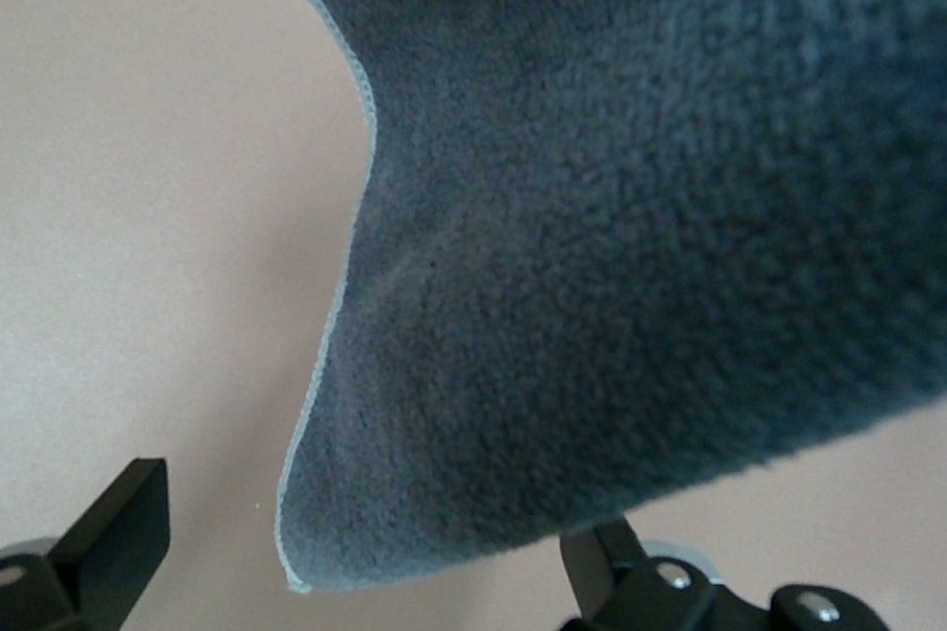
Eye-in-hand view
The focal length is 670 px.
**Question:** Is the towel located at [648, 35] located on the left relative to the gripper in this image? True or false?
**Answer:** false

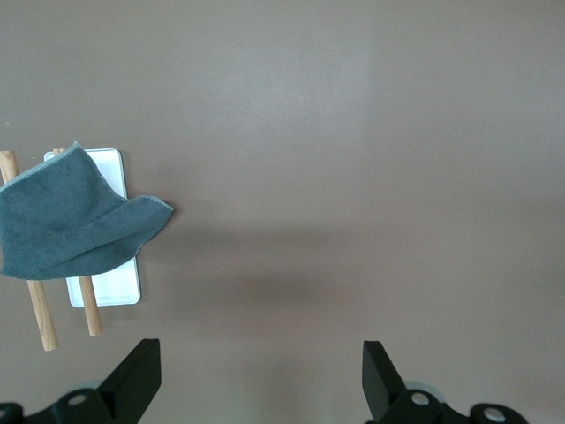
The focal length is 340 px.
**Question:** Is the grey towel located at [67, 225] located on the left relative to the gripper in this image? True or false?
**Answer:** true

